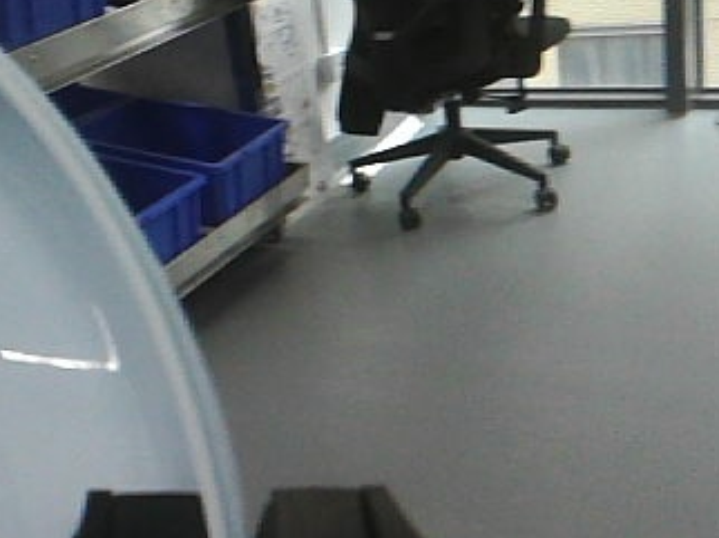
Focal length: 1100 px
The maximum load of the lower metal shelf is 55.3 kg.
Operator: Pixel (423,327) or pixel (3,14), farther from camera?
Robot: pixel (423,327)
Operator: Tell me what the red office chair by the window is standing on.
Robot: The office chair is black, not red, and it stands on a grey floor.
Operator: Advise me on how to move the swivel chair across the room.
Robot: Roll it on its casters
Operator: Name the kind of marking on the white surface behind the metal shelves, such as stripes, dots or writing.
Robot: Writing
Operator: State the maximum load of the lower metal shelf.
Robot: 55.3 kg
